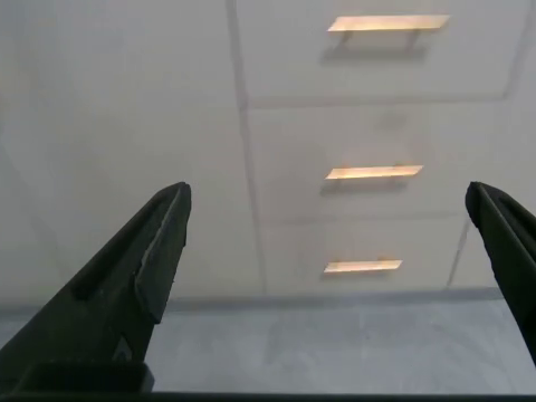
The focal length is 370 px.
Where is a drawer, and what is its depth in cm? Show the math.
Pixel: (451, 61)
Edge pixels: (242, 52), (515, 52)
Span in the image = 515 - 242 = 273 px
Physical span ~ 37.2 cm
Depth = focal length * physical span / span in the image = 370 * 37.2 / 273 = 50.4 cm
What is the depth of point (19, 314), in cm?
85.3
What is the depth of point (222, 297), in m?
0.77
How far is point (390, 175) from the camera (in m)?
0.60
